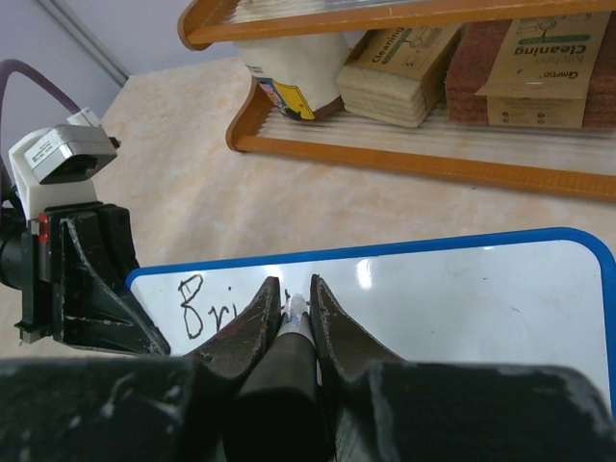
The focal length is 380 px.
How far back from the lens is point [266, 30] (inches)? Approximately 14.0 inches
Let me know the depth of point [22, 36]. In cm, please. Approximately 68.4 centimetres
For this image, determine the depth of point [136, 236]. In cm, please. Approximately 53.9 centimetres
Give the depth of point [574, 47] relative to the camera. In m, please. Approximately 0.306 metres
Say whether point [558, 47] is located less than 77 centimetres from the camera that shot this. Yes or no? Yes
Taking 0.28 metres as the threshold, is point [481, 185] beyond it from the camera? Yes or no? Yes
